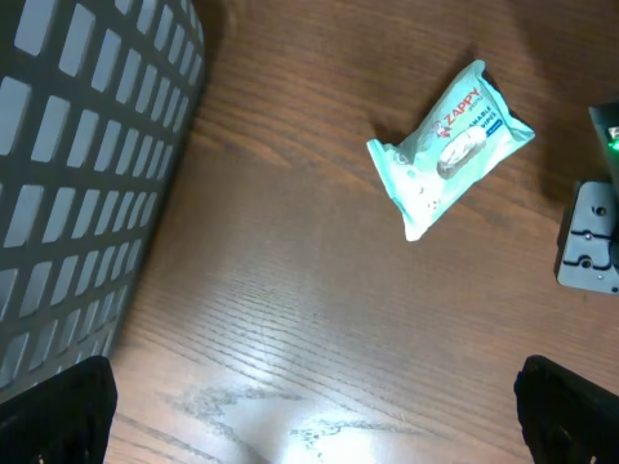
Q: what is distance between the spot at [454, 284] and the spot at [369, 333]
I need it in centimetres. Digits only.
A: 8.0
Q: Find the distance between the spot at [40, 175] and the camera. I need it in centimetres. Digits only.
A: 17.3
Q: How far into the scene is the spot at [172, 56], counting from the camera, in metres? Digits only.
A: 0.255
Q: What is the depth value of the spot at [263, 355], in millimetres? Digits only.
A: 354
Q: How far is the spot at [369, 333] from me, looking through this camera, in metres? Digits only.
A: 0.346
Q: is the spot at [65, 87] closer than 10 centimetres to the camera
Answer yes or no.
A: No
